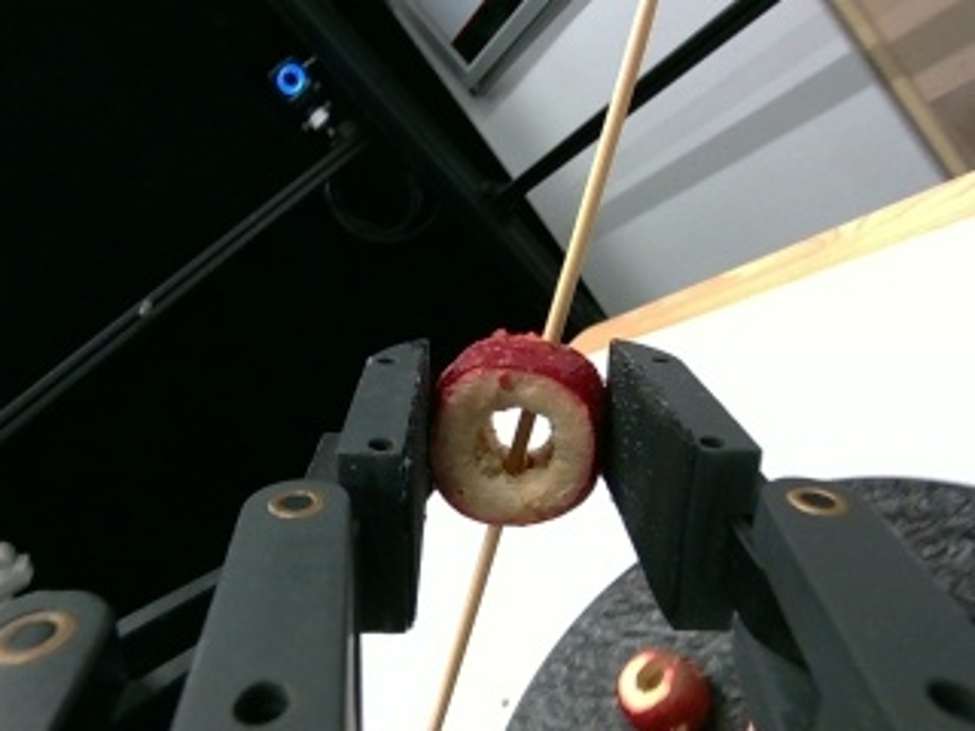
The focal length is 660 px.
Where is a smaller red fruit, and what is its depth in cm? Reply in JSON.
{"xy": [665, 692], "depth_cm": 21.0}
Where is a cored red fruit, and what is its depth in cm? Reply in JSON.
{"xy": [516, 373], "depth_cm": 10.6}
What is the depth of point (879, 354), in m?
0.305
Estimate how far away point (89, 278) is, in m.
1.260
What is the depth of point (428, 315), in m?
1.677
